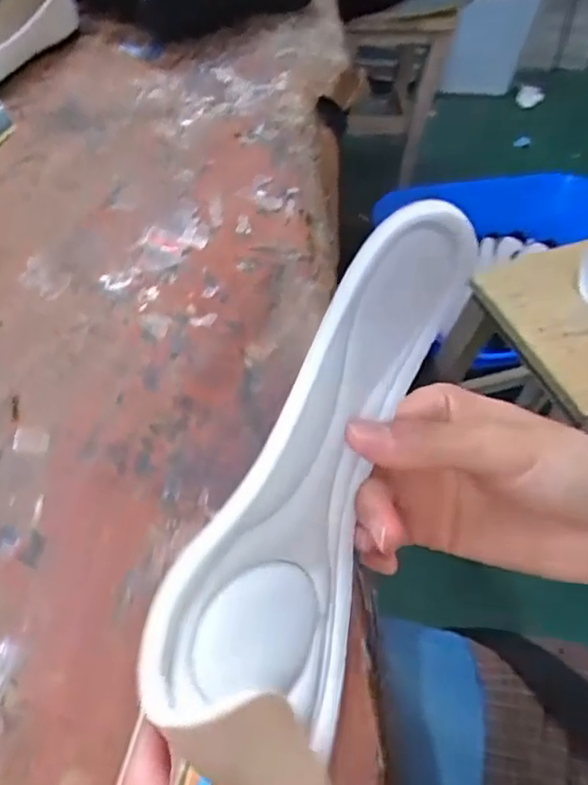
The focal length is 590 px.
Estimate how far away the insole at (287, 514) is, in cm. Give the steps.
Endpoints: (386, 218), (241, 705)
Real size ≈ 17.6 cm
Apparent size = √((386 − 241)² + (705 − 218)²) = 508 px
Distance = focal length × real size ÷ apparent size = 590 × 17.6 ÷ 508 = 20.4 cm
